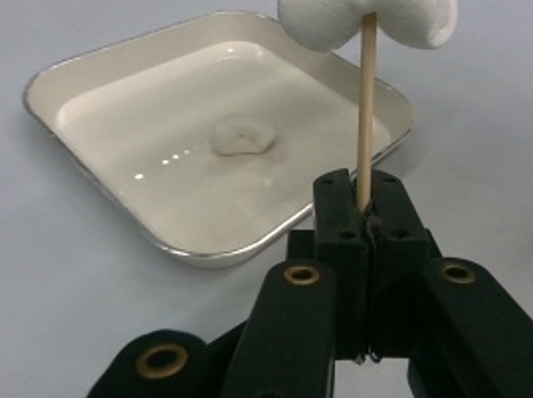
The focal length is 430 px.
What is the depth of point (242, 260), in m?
0.17
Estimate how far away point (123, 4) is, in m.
0.30
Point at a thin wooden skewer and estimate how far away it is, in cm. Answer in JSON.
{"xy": [369, 18], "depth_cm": 9.8}
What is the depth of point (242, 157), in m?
0.21
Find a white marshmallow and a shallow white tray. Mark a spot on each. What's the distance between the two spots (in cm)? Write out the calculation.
White marshmallow: pixel (244, 133), depth ≈ 21.8 cm
Shallow white tray: pixel (129, 101), depth ≈ 23.0 cm
Offset across the image ≈ 6.6 cm
Depth offset = 23.0 - 21.8 = 1.2 cm
Total distance = √(offset across the image² + depth offset²) = √(6.6² + 1.2²) = 6.7 cm
